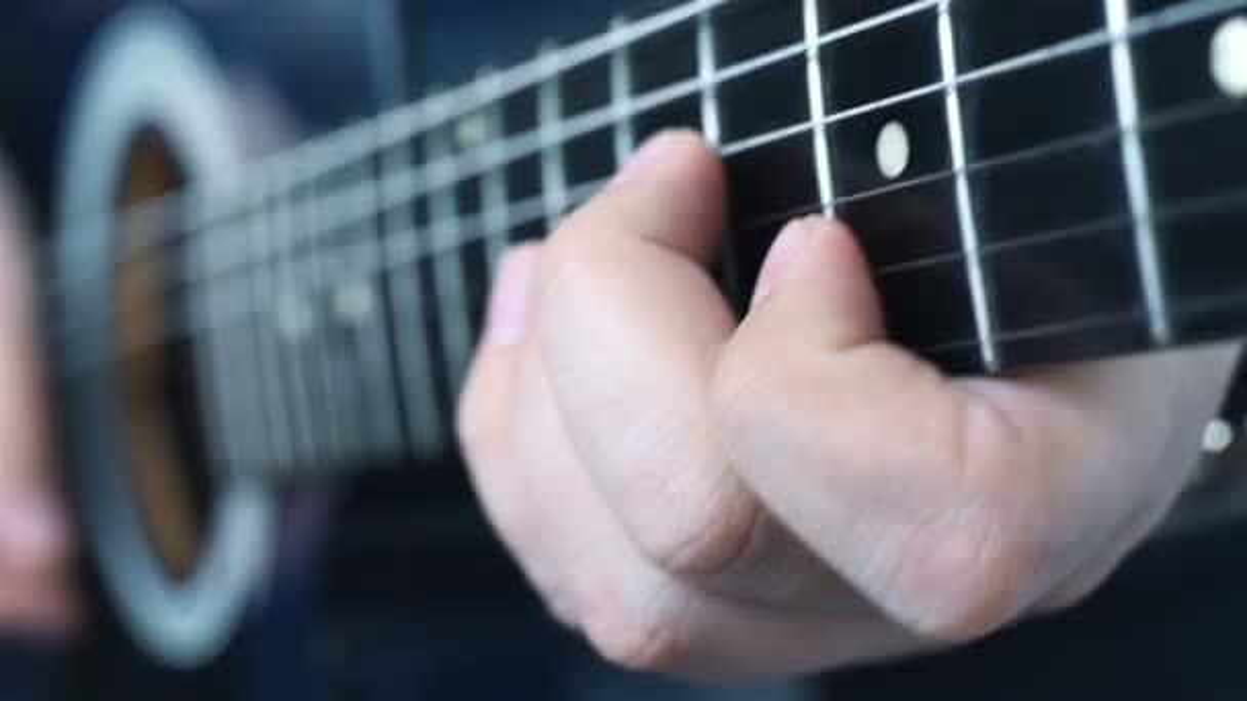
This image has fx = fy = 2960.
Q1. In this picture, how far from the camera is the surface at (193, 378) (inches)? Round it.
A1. 24

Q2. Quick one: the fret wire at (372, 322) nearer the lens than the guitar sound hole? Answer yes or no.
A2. yes

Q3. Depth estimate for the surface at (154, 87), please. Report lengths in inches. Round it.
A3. 25

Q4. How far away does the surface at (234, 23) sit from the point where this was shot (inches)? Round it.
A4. 24

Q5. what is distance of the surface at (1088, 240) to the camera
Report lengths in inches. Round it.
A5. 14

